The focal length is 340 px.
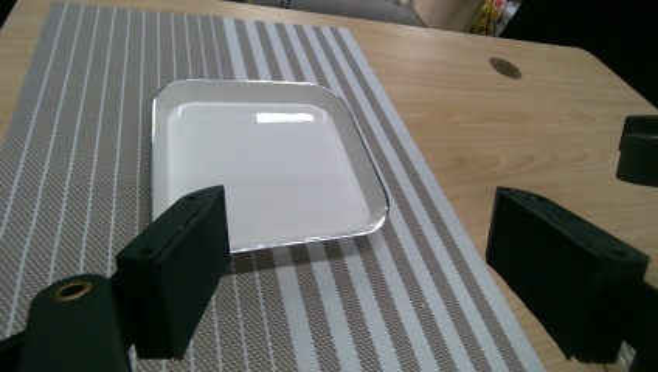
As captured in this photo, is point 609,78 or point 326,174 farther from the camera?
point 609,78

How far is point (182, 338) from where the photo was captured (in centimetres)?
6.8

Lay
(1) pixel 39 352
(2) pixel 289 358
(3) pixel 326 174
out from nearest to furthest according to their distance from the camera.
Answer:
(1) pixel 39 352 → (2) pixel 289 358 → (3) pixel 326 174

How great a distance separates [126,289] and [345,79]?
1.037 ft

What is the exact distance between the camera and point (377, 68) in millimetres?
376

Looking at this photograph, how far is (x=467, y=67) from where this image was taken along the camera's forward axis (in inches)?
17.14

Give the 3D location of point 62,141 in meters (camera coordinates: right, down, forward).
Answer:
(-0.175, -0.029, 0.220)

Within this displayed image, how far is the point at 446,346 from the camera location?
0.661 ft

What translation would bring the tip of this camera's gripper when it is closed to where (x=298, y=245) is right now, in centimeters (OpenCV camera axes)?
(-2.9, 3.1, 10.4)

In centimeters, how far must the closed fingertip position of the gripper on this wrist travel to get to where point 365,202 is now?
13.9

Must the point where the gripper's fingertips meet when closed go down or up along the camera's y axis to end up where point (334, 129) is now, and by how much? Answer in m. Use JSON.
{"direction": "up", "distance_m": 0.057}

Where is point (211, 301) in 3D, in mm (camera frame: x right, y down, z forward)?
(-64, 63, 183)

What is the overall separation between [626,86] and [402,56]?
1.331ft

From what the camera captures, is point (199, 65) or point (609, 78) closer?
point (199, 65)

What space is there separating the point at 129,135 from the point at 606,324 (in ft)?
0.873

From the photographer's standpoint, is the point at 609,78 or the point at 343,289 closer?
the point at 343,289

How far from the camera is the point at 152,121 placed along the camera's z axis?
0.225 meters

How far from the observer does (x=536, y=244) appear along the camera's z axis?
0.251ft

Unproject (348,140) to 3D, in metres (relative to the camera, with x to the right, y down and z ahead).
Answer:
(0.016, -0.038, 0.280)

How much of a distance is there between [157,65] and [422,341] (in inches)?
11.61

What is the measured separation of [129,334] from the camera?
6.5cm

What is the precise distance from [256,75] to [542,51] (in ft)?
1.572

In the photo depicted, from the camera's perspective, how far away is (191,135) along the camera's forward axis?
250 mm

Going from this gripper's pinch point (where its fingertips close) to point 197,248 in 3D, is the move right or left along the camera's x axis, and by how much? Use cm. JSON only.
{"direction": "left", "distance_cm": 3.9}

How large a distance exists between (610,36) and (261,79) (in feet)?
4.434

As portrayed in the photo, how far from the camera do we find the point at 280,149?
264 mm

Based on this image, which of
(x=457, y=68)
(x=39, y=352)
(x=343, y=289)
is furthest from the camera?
(x=457, y=68)
